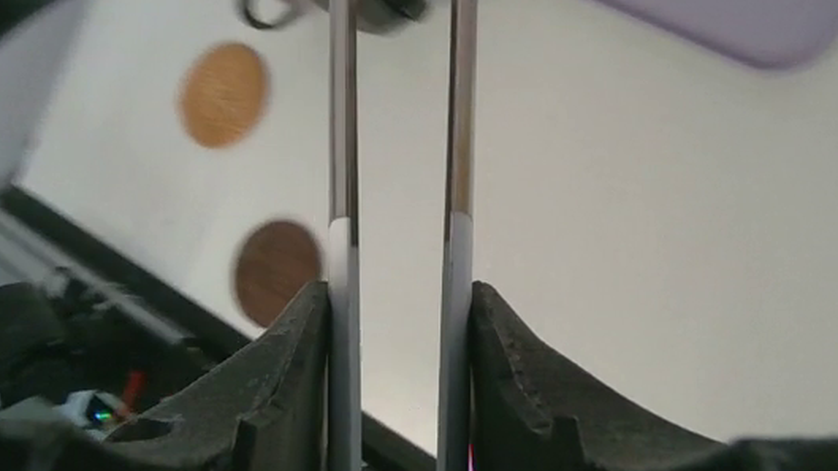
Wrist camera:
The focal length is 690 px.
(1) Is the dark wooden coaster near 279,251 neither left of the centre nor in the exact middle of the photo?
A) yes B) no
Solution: B
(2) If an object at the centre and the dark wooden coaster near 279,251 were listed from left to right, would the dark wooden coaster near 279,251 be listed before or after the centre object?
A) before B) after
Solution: A
